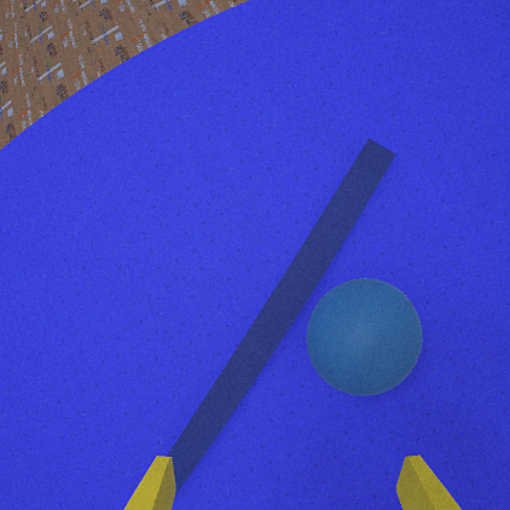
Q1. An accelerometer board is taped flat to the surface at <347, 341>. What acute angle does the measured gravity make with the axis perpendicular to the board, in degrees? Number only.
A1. 23

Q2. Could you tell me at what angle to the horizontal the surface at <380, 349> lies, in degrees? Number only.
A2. 8

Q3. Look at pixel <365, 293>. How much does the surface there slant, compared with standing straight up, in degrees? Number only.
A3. 40

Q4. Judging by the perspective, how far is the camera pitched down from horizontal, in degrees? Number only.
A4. 80

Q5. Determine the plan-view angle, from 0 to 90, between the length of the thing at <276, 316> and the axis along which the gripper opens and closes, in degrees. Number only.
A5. 59

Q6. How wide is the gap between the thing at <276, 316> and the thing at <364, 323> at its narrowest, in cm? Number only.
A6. 1.5

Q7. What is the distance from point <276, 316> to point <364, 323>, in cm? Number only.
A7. 7.3

